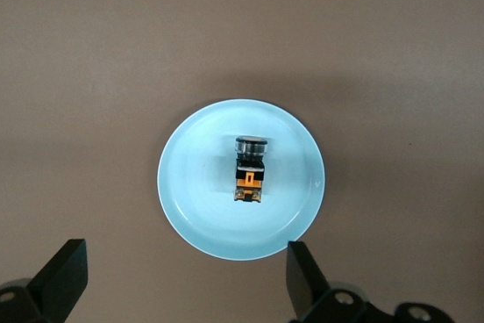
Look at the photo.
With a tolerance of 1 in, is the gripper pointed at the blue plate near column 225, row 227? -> no
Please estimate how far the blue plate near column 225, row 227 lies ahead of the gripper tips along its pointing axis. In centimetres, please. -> 22.9 cm more.
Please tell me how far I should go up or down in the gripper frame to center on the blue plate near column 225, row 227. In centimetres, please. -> Move 7.1 cm down.
